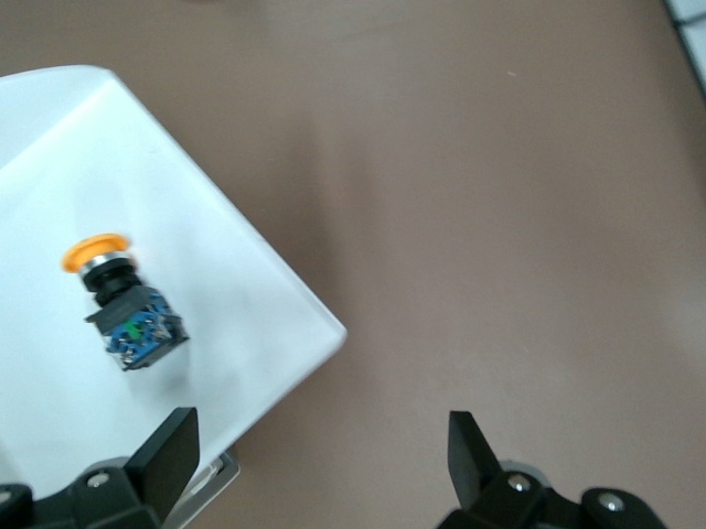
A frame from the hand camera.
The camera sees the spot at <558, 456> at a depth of 43.5 cm.
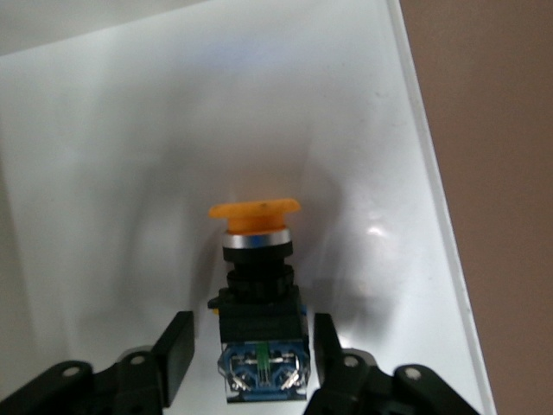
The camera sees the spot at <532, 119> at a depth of 16.2 cm.
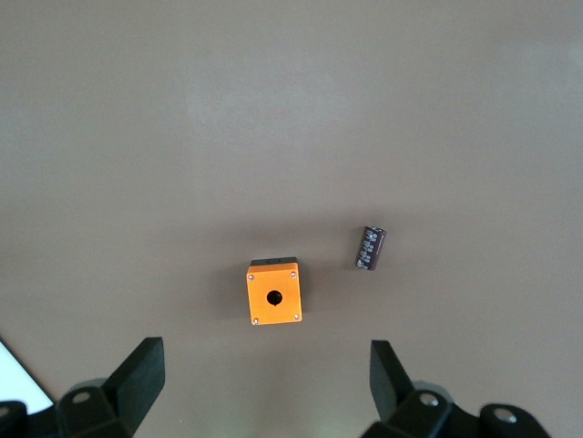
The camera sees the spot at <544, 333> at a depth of 57.7 cm.
